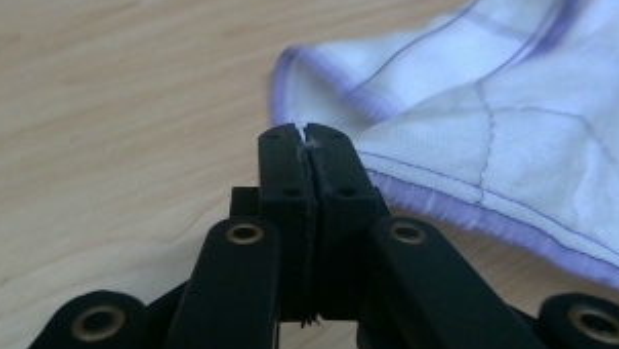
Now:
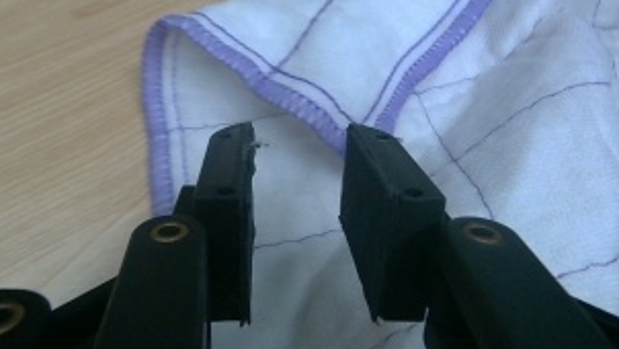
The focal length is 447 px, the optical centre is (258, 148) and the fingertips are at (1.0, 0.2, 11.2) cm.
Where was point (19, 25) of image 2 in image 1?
[184, 37]
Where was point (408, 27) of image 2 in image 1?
[475, 68]
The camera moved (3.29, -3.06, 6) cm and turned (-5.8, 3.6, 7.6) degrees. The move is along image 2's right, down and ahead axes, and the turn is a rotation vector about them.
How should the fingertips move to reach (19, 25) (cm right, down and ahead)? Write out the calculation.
Same point in image 1: (184, 37)
Lens distortion: small
Without the rotation = (184, 37) rotated by (5.8, -3.6, -7.6) degrees = (134, -1)
Shift in x = 134 − 19 = 115 px
Pixels from centre = 134 − 258 = -124 px
Depth = (focal length × move right − pixels from centre × move ahead) ÷ shift = (447 × 3.29 − (-124) × 6) ÷ 115 = (1470.63 − (-744)) ÷ 115 = 2214.63 ÷ 115 = 19.3 cm
Right of the camera = (x − centre x) × depth ÷ focal length = (19 − 258) × 19.3 ÷ 447 = -10.3 cm
Down from the camera = (y − centre y) × depth ÷ focal length = (25 − 148) × 19.3 ÷ 447 = -5.3 cm
From the fingertips = (right, down, depth) − fingertips = (-10.3, -5.3, 19.3) − (1.0, 0.2, 11.2) = (-11.3, -5.5, 8.1) cm
Between the fingers? no
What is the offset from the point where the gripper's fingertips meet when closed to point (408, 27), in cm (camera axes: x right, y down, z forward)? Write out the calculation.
Same point in image 1: (475, 68)
Lens distortion: small
Without the rotation = (475, 68) rotated by (5.8, -3.6, -7.6) degrees = (431, -3)
Shift in y = -3 − 27 = -30 px
Pixels from centre = -3 − 148 = -151 px
Depth = (focal length × move down − pixels from centre × move ahead) ÷ shift = (447 × (-3.06) − (-151) × 6) ÷ (-30) = (-1367.82 − (-906)) ÷ (-30) = -461.82 ÷ (-30) = 15.4 cm
Right of the camera = (x − centre x) × depth ÷ focal length = (408 − 258) × 15.4 ÷ 447 = 5.2 cm
Down from the camera = (y − centre y) × depth ÷ focal length = (27 − 148) × 15.4 ÷ 447 = -4.2 cm
From the fingertips = (right, down, depth) − fingertips = (5.2, -4.2, 15.4) − (1.0, 0.2, 11.2) = (4.2, -4.4, 4.2) cm
Between the fingers? no
